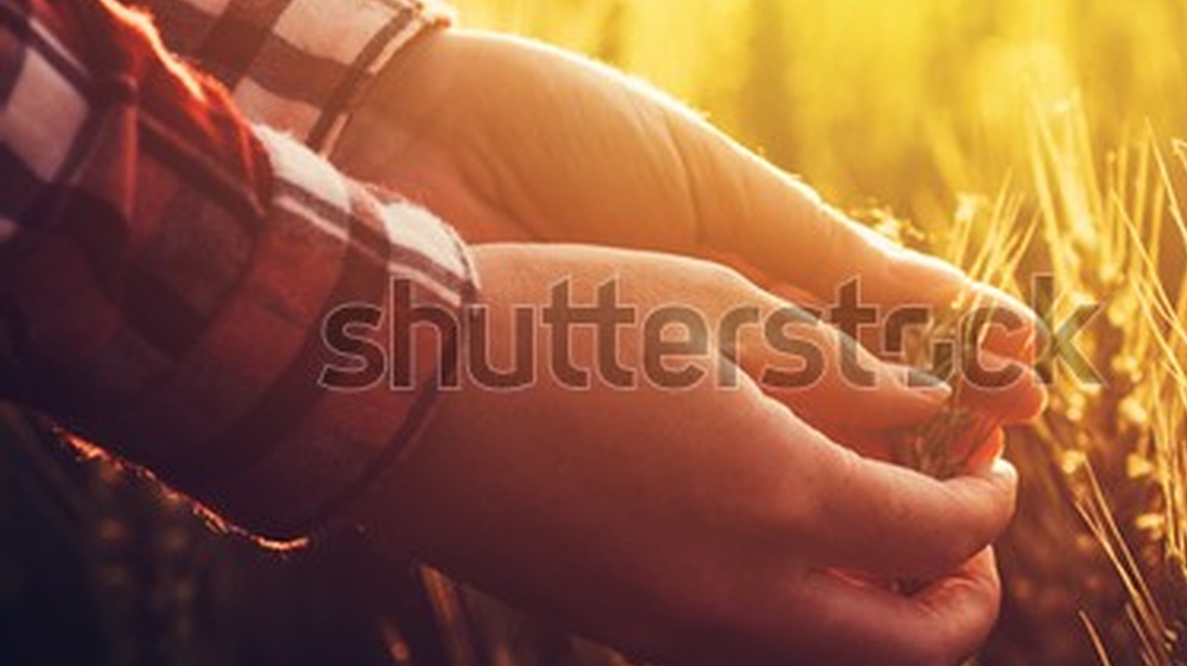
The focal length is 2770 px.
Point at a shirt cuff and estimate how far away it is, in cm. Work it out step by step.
Location: (315, 353)
Opposite edges: (233, 521), (395, 201)
Apparent span = sqrt((395 - 233)^2 + (521 - 201)^2) = 359 px
True span: about 9.5 cm
Distance from the camera = focal length * true span / apparent span = 2770 * 9.5 / 359 = 73.3 cm
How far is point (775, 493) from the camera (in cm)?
76.8
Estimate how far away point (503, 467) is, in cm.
74.3
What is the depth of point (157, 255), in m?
0.71
